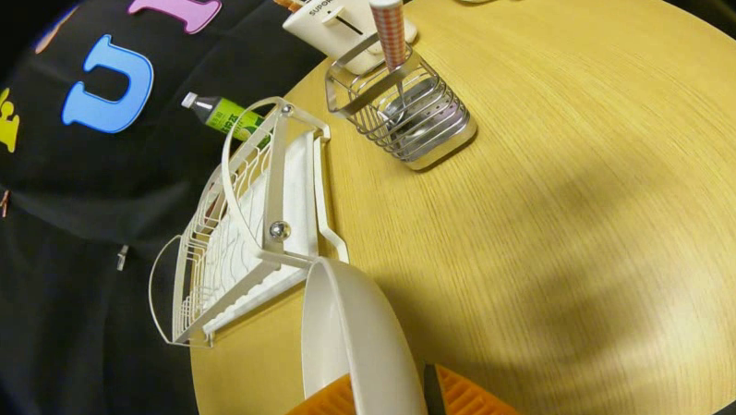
Query: Locate any basket and estimate the distance from the camera (cm).
Result: [402, 111], 20 centimetres
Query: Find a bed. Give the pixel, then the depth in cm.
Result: No bed in view.
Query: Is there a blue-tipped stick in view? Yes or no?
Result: No.
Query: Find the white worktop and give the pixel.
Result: No white worktop in this image.
